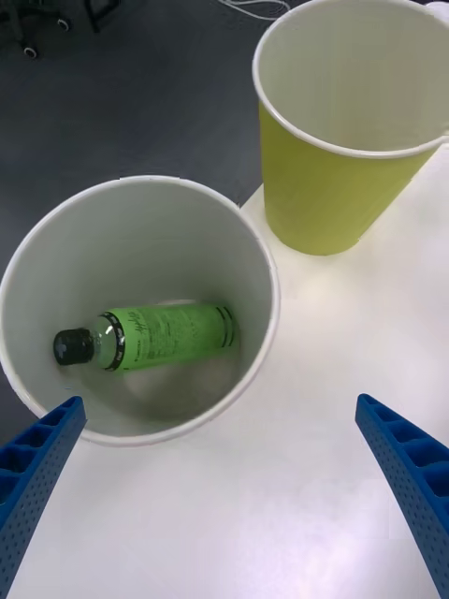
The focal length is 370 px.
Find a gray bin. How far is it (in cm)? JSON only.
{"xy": [253, 253], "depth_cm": 29.6}
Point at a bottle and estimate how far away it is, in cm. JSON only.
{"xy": [155, 338], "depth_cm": 36.4}
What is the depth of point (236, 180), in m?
1.51
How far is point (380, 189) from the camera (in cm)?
36.0
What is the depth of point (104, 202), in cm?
31.0
